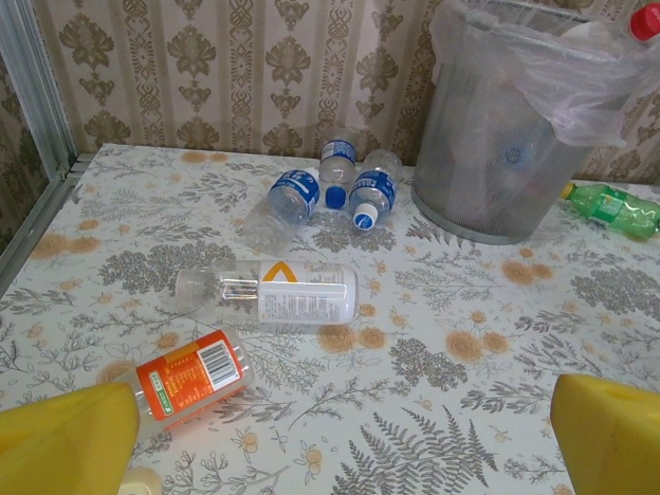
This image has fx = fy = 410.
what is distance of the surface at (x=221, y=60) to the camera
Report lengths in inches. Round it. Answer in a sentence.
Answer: Measured from the camera, the surface at (x=221, y=60) is 24 in away.
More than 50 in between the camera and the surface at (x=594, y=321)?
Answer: No.
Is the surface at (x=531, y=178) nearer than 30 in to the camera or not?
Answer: Yes.
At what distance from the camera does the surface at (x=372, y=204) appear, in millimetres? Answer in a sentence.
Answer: In camera coordinates, the surface at (x=372, y=204) has a depth of 574 mm.
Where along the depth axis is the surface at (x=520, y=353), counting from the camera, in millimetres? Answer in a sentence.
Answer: Relative to the camera, the surface at (x=520, y=353) sits at a depth of 469 mm.
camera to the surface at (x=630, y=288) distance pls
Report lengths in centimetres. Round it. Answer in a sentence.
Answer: The surface at (x=630, y=288) appears at a camera distance of 58 cm.
